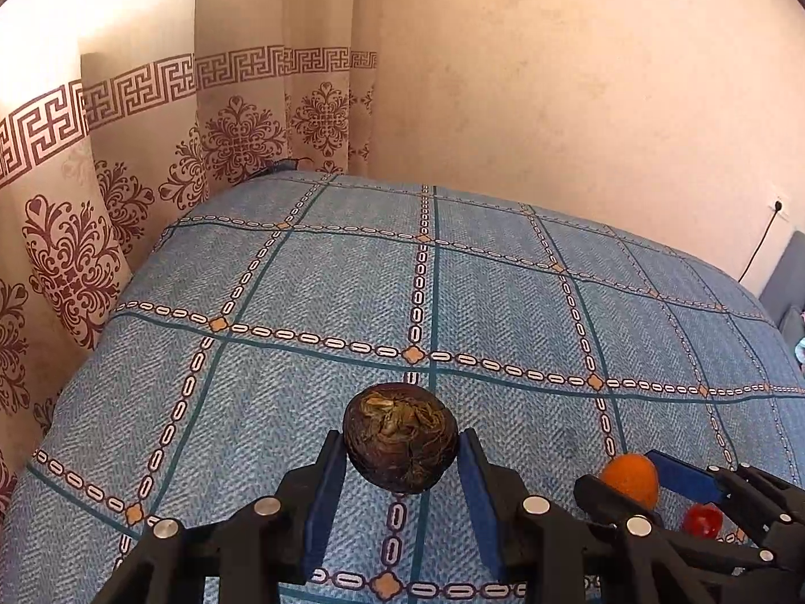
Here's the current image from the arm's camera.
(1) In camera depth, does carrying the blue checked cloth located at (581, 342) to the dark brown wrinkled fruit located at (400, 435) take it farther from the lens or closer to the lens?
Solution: closer
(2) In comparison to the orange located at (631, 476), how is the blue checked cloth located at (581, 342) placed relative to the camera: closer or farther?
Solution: farther
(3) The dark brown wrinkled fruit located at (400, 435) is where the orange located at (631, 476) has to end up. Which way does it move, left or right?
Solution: left
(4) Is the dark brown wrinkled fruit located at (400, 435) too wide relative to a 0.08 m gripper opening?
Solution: no
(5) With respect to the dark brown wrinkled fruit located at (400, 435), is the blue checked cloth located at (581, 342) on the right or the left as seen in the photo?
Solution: right
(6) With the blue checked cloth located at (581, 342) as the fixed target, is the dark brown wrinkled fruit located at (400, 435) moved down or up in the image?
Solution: up
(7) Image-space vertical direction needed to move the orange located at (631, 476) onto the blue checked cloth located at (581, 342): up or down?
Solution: up
